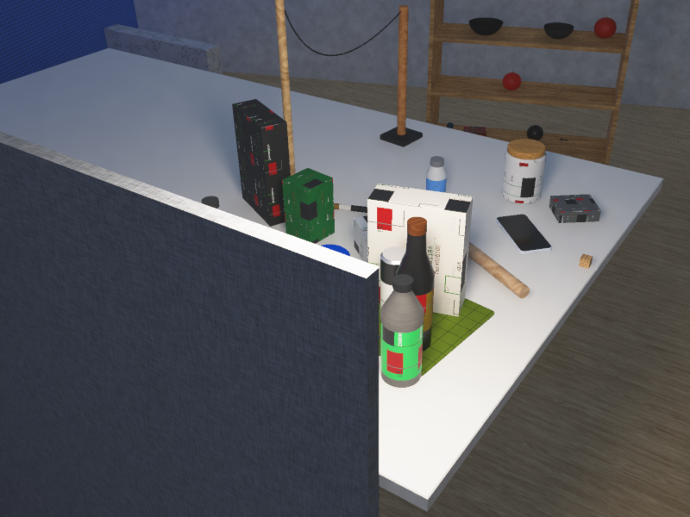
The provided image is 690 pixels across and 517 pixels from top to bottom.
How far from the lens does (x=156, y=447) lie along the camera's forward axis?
1.018 meters

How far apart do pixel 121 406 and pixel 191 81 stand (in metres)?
1.545

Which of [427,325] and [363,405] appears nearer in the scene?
[363,405]

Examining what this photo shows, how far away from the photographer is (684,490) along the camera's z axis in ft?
6.785

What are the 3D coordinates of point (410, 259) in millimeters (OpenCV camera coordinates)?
(100, 2, 1134)

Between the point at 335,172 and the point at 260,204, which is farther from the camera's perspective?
the point at 335,172

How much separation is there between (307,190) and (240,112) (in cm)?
24.5

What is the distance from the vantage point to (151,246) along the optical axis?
79.0cm

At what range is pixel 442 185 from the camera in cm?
160.8

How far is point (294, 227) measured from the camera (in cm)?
151.0

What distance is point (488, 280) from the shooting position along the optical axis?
54.54 inches

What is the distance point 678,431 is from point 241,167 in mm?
1571

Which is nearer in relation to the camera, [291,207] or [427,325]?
[427,325]

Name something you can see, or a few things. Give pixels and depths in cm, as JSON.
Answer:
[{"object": "box", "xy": [309, 205], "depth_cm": 145.0}, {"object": "jar", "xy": [523, 171], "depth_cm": 157.7}, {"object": "bottle", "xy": [401, 334], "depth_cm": 108.8}]

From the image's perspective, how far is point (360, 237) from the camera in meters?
1.430

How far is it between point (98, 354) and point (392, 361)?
0.422 metres

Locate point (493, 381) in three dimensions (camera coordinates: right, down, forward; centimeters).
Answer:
(23.2, 19.2, 115.5)

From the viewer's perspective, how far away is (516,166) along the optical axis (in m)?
1.580
